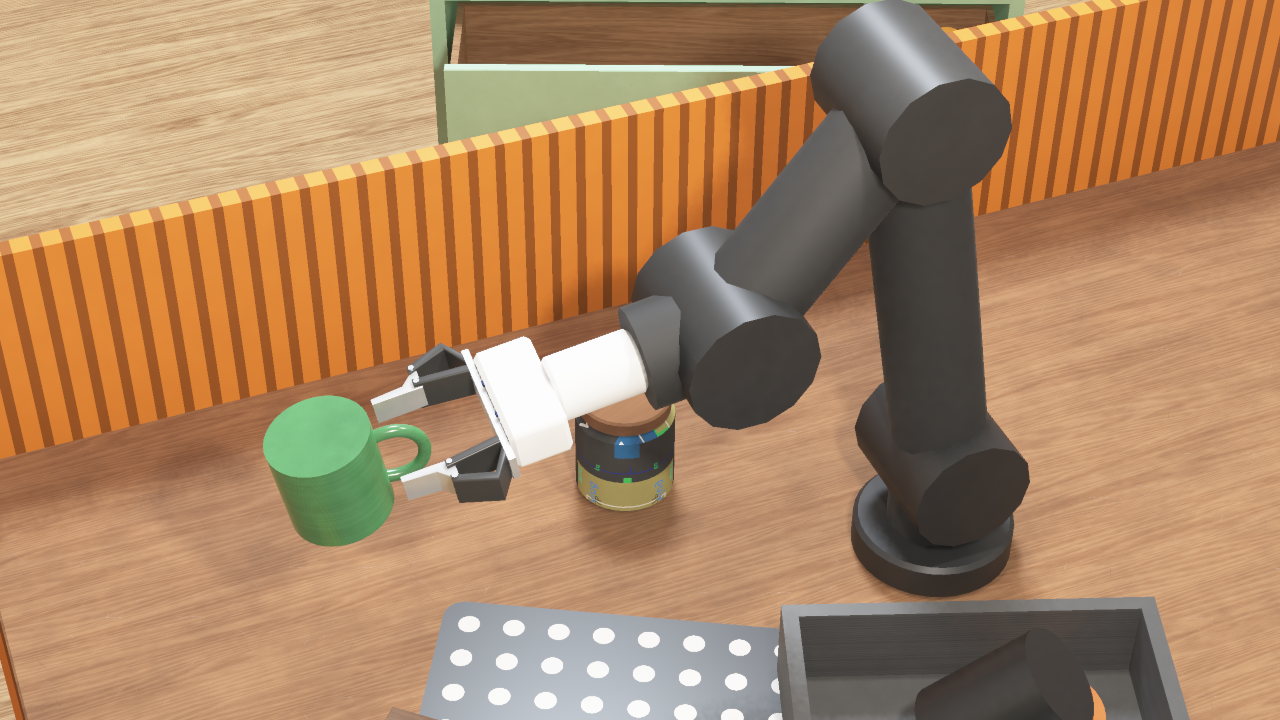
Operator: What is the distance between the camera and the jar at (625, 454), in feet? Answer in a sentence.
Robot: Looking through the camera, the jar at (625, 454) is about 6 ft away.
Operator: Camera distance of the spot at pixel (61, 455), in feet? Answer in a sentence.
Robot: The depth of the spot at pixel (61, 455) is 7 ft.
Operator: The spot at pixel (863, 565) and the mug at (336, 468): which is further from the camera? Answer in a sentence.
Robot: Between the spot at pixel (863, 565) and the mug at (336, 468), the object deeper in the scene is the spot at pixel (863, 565).
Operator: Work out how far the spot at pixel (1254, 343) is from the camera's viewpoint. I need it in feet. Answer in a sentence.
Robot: Looking through the camera, the spot at pixel (1254, 343) is about 7 ft away.
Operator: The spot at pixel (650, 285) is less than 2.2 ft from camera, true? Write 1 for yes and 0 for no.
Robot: 0
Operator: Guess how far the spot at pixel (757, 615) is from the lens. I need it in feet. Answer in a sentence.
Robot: The spot at pixel (757, 615) is at a depth of 6 ft.
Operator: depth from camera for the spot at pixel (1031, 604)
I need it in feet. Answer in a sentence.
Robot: The estimated depth of the spot at pixel (1031, 604) from the camera is 6 ft.
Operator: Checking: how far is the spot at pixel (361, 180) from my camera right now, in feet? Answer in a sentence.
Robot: Judging by eye, the spot at pixel (361, 180) is 7 ft from the camera.
